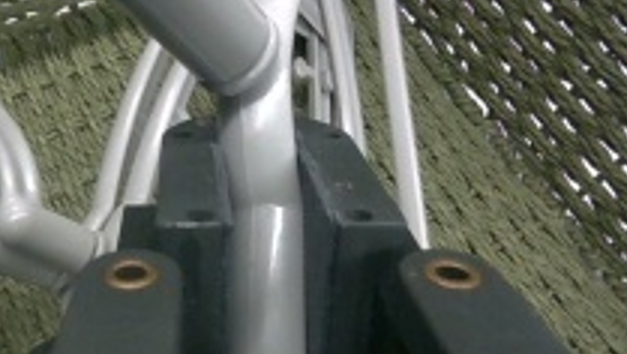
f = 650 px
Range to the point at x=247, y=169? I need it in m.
Approx. 0.093 metres.
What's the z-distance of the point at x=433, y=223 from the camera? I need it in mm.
Approx. 280 millimetres.
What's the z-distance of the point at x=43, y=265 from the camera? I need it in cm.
Approx. 16.5 centimetres.
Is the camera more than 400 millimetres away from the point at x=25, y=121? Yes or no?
No.
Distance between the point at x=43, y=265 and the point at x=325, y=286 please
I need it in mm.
Approx. 110 millimetres.
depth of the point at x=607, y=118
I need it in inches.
Approx. 9.8 inches.
